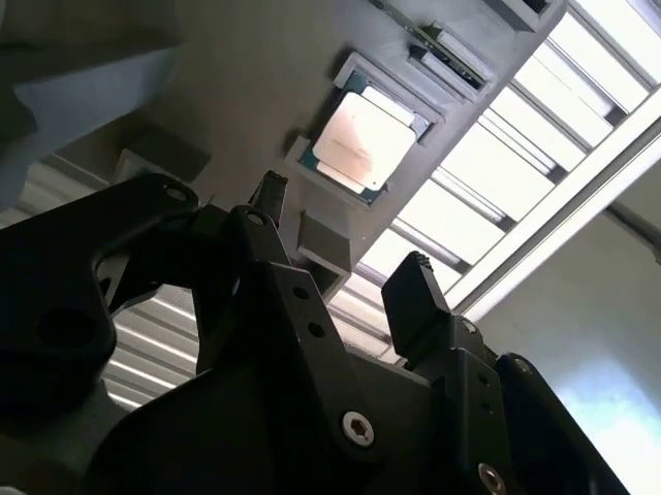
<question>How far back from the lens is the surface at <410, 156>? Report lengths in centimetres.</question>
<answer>approx. 22.2 centimetres</answer>
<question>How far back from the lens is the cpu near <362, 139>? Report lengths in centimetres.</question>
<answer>approx. 20.4 centimetres</answer>
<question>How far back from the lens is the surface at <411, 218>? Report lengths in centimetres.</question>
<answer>approx. 25.2 centimetres</answer>
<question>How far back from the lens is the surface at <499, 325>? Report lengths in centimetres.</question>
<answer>approx. 142.0 centimetres</answer>
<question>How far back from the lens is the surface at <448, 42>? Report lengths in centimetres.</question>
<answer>approx. 17.2 centimetres</answer>
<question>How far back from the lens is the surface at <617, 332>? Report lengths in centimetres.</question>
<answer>approx. 143.7 centimetres</answer>
